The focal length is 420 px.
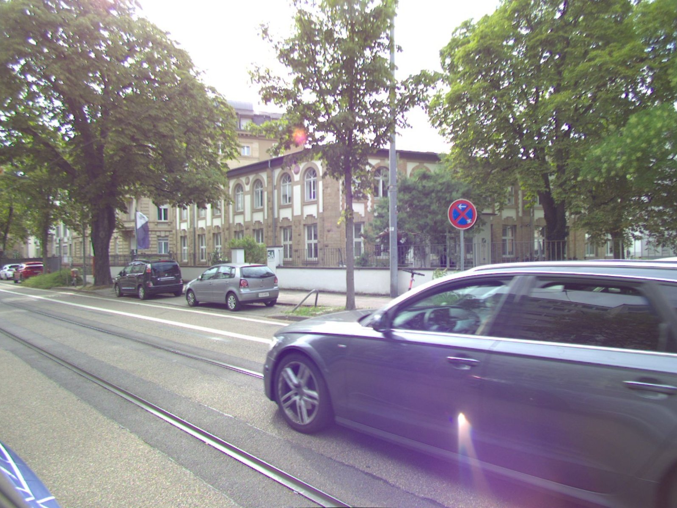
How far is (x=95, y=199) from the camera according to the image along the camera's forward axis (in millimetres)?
22762

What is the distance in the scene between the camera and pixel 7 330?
973 cm

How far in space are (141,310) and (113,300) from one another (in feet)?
18.0

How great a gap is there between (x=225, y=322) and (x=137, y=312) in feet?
13.6

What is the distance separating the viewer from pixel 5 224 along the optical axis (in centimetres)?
4310

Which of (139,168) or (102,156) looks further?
(102,156)

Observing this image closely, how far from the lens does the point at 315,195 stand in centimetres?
2703

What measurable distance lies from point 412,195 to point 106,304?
1387cm

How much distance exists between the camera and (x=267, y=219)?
29600 millimetres

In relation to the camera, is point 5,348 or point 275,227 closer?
point 5,348

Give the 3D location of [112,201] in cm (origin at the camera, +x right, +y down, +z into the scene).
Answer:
(-1198, -269, 2258)

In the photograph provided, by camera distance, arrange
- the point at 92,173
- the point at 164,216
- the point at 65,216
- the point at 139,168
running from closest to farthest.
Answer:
1. the point at 139,168
2. the point at 92,173
3. the point at 65,216
4. the point at 164,216

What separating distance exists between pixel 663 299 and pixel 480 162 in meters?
23.0

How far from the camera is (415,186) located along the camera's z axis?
68.4 feet

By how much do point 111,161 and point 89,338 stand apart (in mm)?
17177

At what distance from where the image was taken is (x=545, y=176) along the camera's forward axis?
67.7 ft

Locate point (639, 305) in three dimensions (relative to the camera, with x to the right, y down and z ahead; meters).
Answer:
(1.69, 0.28, 2.34)

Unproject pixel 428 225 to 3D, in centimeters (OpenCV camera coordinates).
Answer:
(424, -130, 1979)

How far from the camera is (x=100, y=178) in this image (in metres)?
21.7

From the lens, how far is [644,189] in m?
16.1

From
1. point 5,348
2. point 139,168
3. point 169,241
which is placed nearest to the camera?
point 5,348

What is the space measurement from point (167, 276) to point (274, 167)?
523 inches
